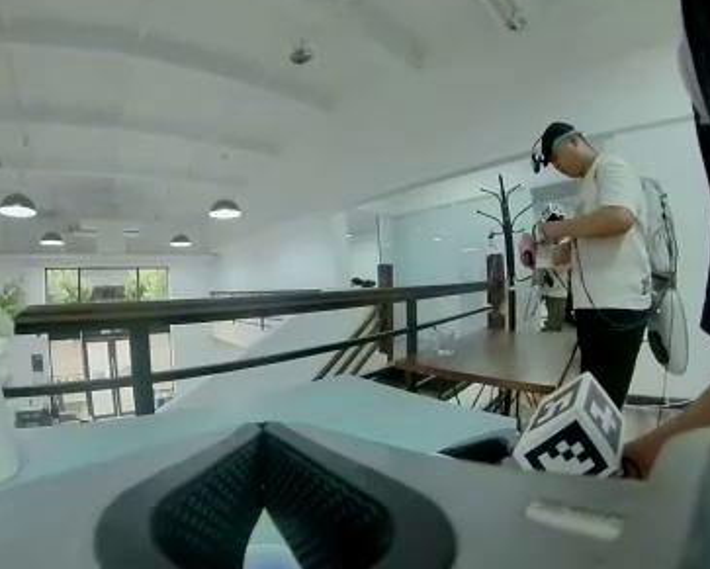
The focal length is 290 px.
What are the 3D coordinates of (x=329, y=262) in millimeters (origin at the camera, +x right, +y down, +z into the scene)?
(-390, -342, 4700)

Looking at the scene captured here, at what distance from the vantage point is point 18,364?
10.719 feet

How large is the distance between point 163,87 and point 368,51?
2635mm

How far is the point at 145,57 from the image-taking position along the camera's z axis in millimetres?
2144

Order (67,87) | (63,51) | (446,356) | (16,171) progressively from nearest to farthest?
(446,356)
(63,51)
(67,87)
(16,171)

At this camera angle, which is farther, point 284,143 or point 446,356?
point 284,143

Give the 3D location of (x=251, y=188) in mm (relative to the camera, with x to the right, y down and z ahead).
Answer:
(-2211, -2168, 6082)

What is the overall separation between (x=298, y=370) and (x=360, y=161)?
2.966 meters

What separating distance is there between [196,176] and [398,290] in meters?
5.134

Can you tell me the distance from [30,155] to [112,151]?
1.434m

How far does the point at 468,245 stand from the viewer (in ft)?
16.612

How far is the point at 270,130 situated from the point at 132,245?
350.5 cm

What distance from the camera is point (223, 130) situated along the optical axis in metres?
4.127

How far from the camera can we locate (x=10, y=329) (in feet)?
0.784

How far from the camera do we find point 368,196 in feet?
13.364

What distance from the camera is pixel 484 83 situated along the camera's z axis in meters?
2.863

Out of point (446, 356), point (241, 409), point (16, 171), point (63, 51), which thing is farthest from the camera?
point (16, 171)

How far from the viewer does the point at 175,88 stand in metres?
2.918

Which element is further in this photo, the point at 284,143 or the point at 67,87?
the point at 284,143

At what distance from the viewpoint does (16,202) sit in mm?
1979

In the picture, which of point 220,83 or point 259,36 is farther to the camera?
point 220,83

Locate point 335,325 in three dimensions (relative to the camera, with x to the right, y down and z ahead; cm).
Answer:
(-21.4, 47.4, 343.1)

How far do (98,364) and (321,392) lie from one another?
7.194m
